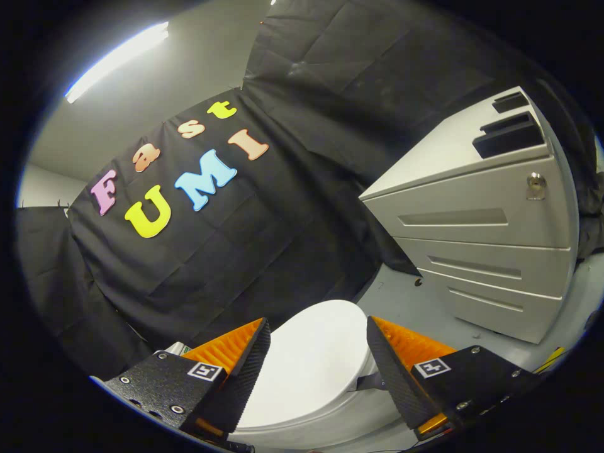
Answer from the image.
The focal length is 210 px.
farther one between pixel (406,193) and the white drawer cabinet at (478,239) = Pixel (406,193).
closer: pixel (160,158) or pixel (361,96) = Pixel (361,96).
distance from camera to pixel (194,208) = 115 centimeters.
pixel (190,250) z distance from camera = 107 centimeters.
depth at pixel (192,263) = 105 centimeters.
